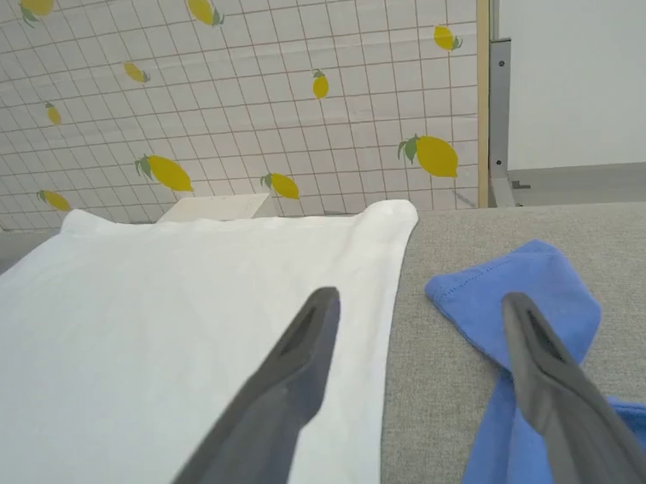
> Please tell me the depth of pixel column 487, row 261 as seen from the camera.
280 mm
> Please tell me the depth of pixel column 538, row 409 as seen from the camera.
74 mm
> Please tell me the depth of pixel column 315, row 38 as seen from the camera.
770 mm
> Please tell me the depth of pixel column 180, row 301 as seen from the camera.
315 mm
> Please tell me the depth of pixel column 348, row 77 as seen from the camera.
791 mm
